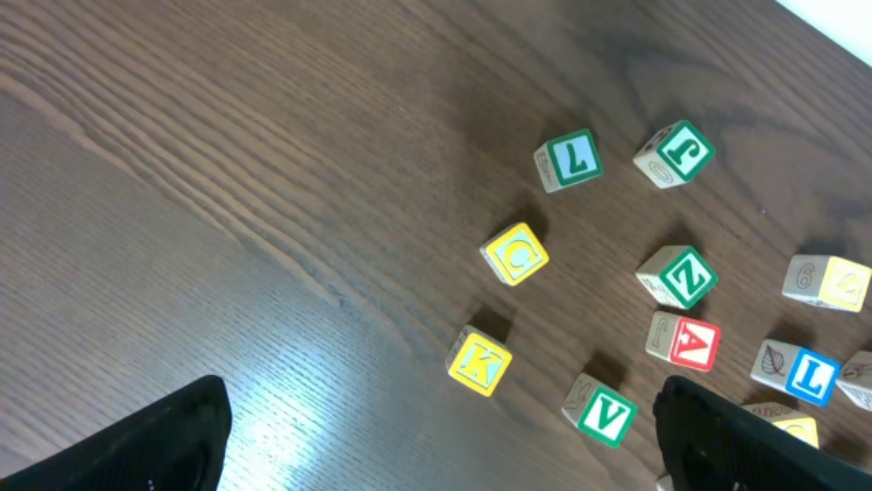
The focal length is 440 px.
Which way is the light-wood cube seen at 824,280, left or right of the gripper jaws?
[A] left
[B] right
[B] right
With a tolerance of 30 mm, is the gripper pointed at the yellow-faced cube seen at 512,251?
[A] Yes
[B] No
[B] No
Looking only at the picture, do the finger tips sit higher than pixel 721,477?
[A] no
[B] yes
[B] yes
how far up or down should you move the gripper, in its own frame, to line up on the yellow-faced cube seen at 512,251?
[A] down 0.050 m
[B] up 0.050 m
[A] down 0.050 m
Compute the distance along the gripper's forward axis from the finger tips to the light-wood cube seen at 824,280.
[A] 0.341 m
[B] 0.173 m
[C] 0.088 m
[B] 0.173 m
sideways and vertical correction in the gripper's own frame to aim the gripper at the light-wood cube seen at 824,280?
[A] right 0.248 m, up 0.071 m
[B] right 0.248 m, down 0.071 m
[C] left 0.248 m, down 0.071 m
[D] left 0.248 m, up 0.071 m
[B] right 0.248 m, down 0.071 m
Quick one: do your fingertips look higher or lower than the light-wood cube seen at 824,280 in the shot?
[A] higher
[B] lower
[B] lower
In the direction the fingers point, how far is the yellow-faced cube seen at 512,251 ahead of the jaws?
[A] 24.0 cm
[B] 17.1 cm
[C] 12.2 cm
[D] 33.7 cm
[B] 17.1 cm
